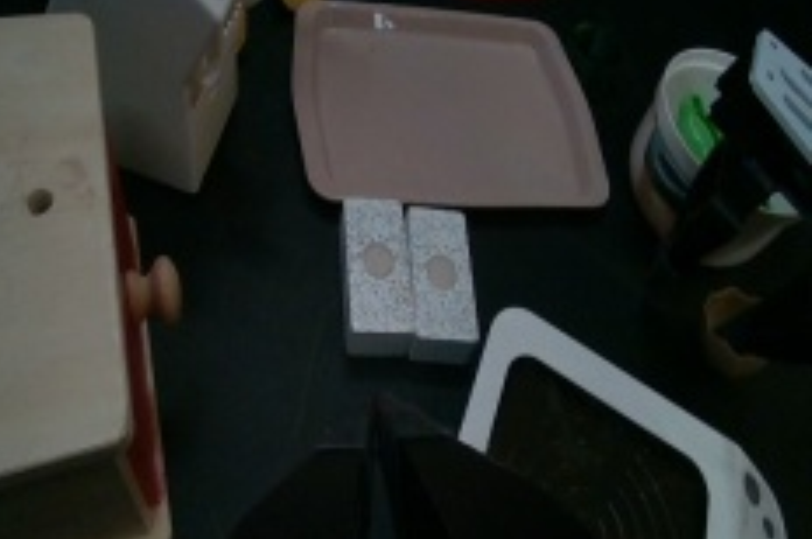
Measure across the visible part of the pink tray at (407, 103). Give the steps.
Actual size ≈ 24.6 cm
Edges: (295, 97), (588, 115)
Size in the image = √((588 - 295)² + (115 - 97)²) = 294 px
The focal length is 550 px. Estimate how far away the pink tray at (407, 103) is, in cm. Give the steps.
Depth = focal length × actual size / size in the image = 550 × 24.6 / 294 = 46.0 cm
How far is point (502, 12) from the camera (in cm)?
52.7
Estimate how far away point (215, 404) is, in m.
0.314
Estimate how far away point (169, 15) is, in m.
0.284
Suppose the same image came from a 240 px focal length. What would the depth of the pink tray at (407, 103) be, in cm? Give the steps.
Depth = focal length × actual size / size in the image = 240 × 24.6 / 294 = 20.1 cm
